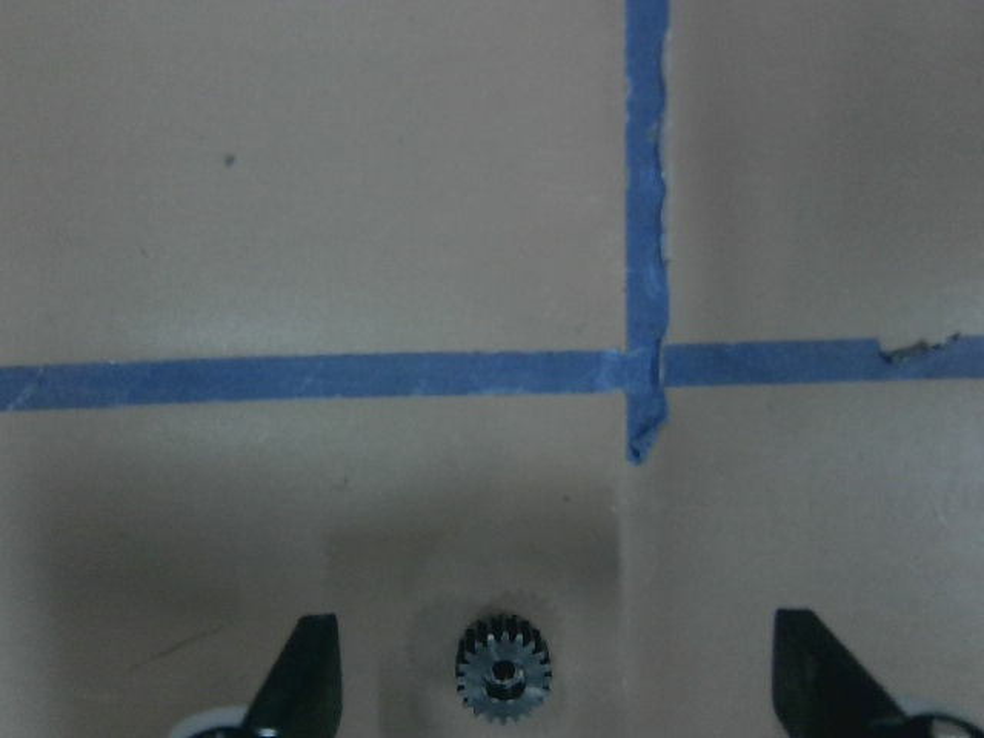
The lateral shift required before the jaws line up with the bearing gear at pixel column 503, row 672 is 1.1 centimetres to the left.
